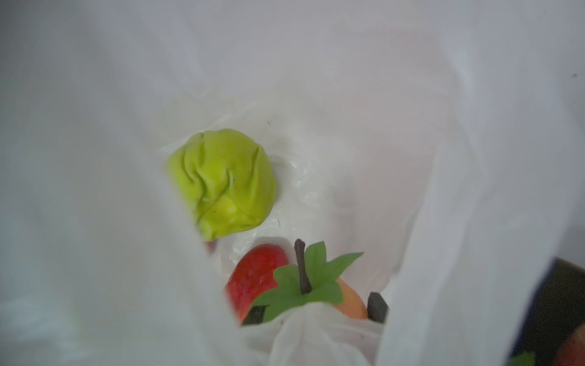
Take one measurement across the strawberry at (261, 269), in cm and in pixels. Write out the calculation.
Actual size ≈ 5.3 cm
Opposite edges: (230, 301), (282, 249)
Size in pixels = √((282 − 230)² + (301 − 249)²) = 74 px
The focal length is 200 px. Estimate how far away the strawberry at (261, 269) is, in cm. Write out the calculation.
Distance = focal length × actual size ÷ size in pixels = 200 × 5.3 ÷ 74 = 14.3 cm
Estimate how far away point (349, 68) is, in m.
0.163
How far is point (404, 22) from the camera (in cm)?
15.8
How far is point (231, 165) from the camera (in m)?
0.130
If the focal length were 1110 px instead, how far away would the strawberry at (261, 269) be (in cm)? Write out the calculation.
Distance = focal length × actual size ÷ size in pixels = 1110 × 5.3 ÷ 74 = 79.5 cm
